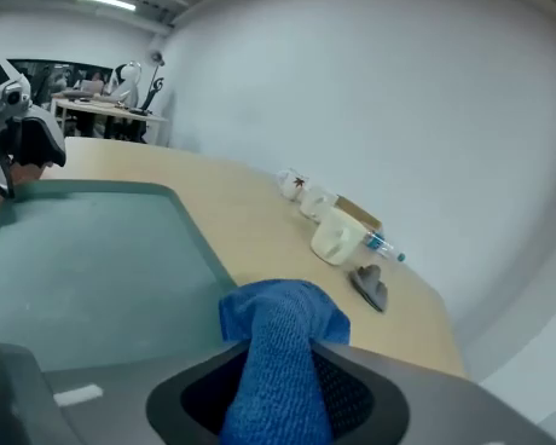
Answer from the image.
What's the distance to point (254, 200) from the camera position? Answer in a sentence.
In camera coordinates, point (254, 200) has a depth of 0.456 meters.

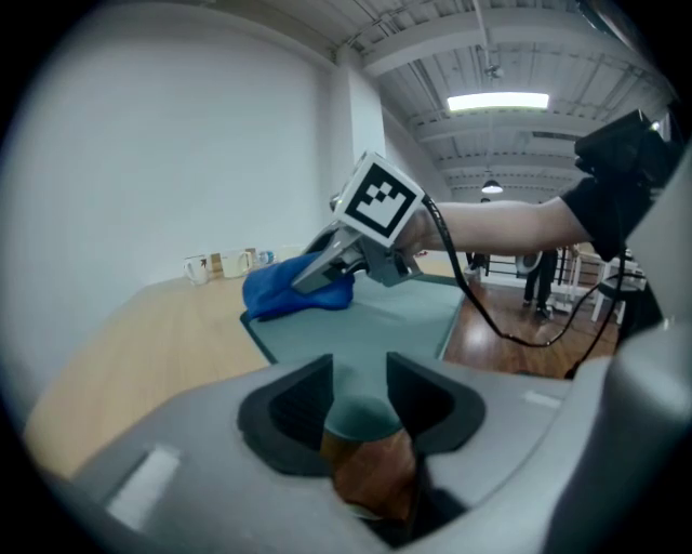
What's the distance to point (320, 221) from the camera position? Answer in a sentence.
In camera coordinates, point (320, 221) has a depth of 1.221 meters.

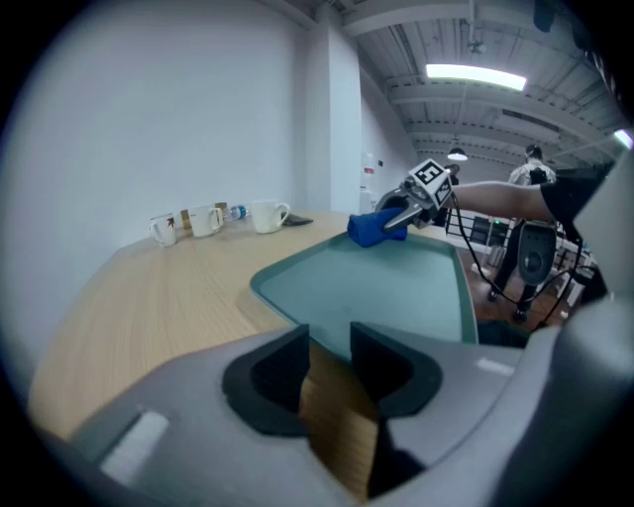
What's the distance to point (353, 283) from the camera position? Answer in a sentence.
In camera coordinates, point (353, 283) has a depth of 0.188 meters.

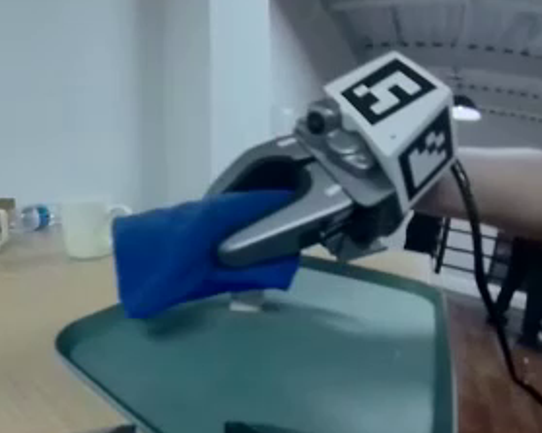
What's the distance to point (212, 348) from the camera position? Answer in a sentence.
In camera coordinates, point (212, 348) has a depth of 0.192 meters.

